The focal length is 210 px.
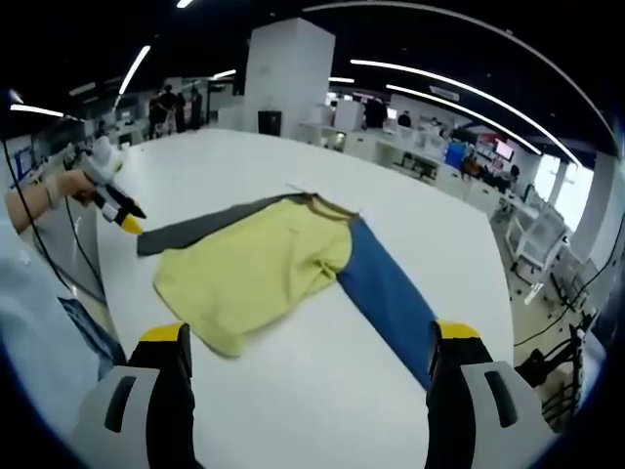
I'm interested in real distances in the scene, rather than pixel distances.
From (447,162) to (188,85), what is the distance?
6119 mm

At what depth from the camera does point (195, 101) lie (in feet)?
13.179

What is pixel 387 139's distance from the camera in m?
2.216

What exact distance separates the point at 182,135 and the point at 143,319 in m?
1.816

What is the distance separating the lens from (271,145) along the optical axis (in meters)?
1.107

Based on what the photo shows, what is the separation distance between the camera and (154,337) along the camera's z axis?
0.242ft

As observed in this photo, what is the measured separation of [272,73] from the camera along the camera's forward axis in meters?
2.410

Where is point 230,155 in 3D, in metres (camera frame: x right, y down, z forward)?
(-0.367, -0.374, 0.876)

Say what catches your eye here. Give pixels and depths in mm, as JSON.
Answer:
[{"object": "white pillar", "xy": [283, 73], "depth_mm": 2353}]

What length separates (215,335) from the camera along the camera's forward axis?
0.216m

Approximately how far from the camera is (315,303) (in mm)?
291

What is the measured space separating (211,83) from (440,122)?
6509 millimetres

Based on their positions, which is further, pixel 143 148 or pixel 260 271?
pixel 143 148

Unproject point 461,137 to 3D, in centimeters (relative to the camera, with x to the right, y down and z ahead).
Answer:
(401.3, -258.4, 390.1)

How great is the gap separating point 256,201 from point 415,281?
0.419 metres

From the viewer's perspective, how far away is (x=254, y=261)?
0.340 m

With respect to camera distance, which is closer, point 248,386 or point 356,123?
point 248,386

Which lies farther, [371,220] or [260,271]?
[371,220]
